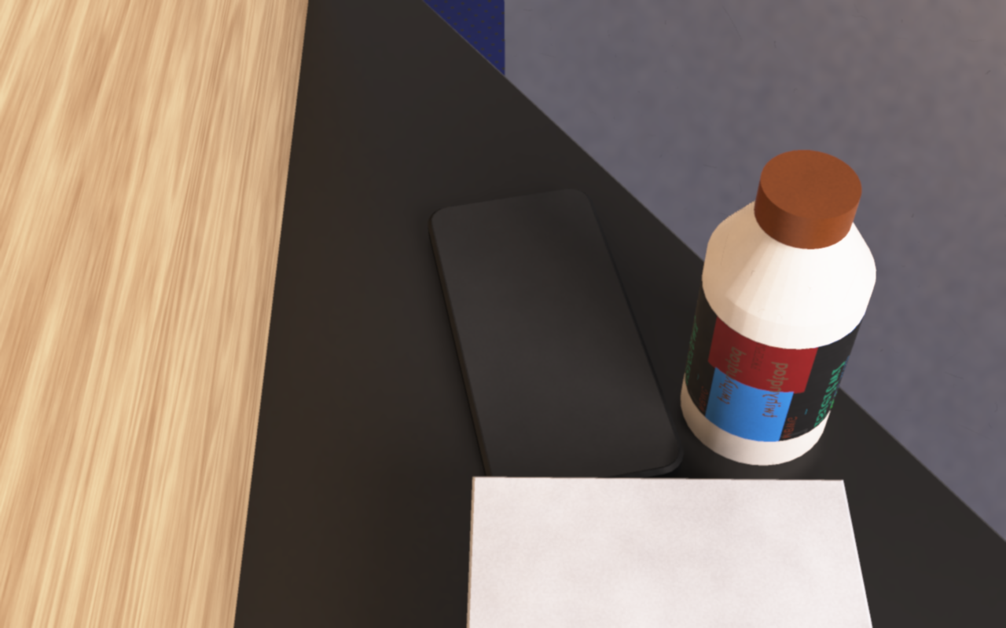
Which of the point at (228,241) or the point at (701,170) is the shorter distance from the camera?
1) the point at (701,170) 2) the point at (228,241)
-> 2
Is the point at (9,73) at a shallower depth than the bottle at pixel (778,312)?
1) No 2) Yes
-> 2
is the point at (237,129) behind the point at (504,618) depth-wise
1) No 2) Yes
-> 2
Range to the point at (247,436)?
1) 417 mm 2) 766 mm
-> 1
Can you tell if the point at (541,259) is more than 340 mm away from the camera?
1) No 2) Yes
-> 2
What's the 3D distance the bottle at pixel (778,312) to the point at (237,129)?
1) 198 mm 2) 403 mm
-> 1
